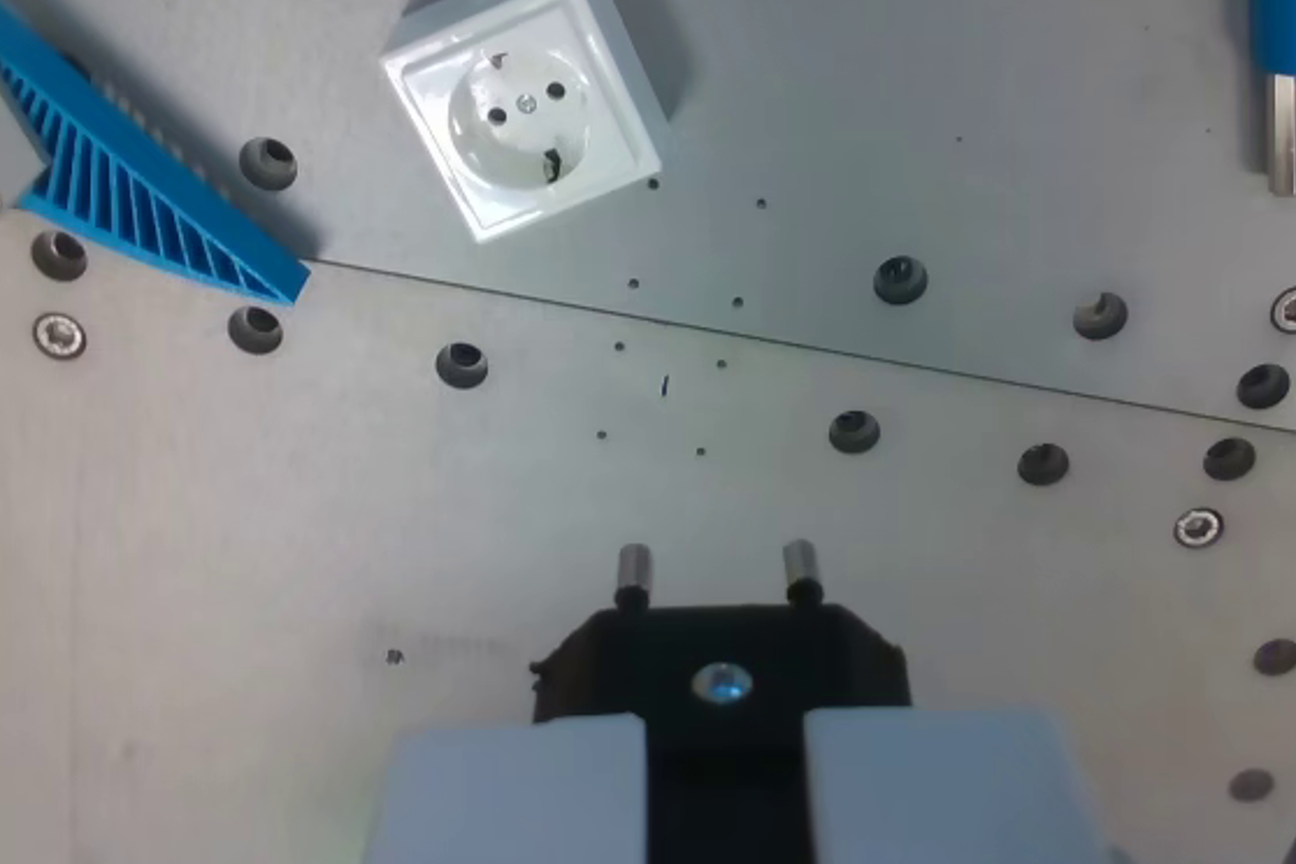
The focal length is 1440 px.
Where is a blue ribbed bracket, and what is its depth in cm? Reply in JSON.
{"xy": [110, 189], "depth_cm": 43.3}
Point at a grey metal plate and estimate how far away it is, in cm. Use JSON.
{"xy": [198, 537], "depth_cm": 52.6}
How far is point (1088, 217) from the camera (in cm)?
46.8
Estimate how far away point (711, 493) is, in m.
0.52
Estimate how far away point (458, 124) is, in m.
0.40
